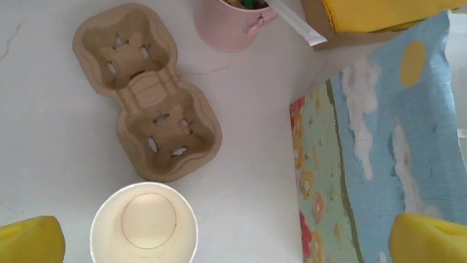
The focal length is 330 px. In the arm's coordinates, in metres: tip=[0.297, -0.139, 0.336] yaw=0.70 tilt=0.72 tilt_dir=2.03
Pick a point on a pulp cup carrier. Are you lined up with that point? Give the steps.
Pulp cup carrier: pixel (147, 103)
Going straight down, the gripper lands at: (178, 205)
Gap right in the picture: about -0.034 m
Gap up in the picture: about 0.111 m
Picture right, in the arm's axes = (cos(yaw), sin(yaw)) = (cos(0.70), sin(0.70)) = (0.765, 0.644)
Picture up, in the arm's axes = (-sin(yaw), cos(yaw)) = (-0.644, 0.765)
Move = gap right * picture right + gap up * picture up = -0.034 * (0.765, 0.644) + 0.111 * (-0.644, 0.765) = (-0.097, 0.063) m
New position = tip + move = (0.297, -0.139) + (-0.097, 0.063) = (0.200, -0.076) m
Length of the move = sqrt((-0.097)^2 + 0.063^2) = 0.116 m
Lined up (within 0.02 m)? 0.116 >= 0.02, so no
